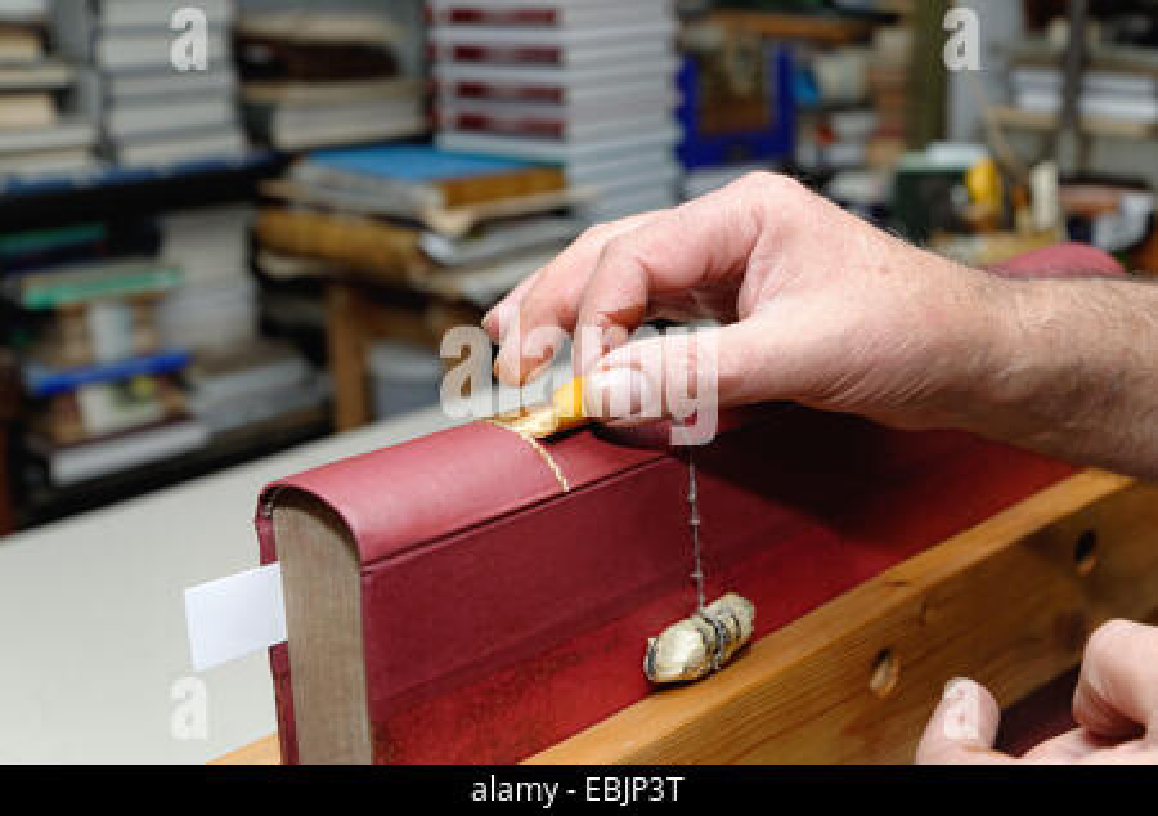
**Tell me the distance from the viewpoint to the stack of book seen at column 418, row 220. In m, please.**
1.622 m

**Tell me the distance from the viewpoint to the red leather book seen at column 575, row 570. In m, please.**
0.636 m

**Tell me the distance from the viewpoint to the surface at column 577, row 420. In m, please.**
0.650 m

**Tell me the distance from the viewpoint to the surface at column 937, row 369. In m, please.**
0.693 m

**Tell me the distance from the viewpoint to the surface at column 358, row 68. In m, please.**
1.813 m

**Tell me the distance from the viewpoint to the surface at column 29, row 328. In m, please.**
1.662 m

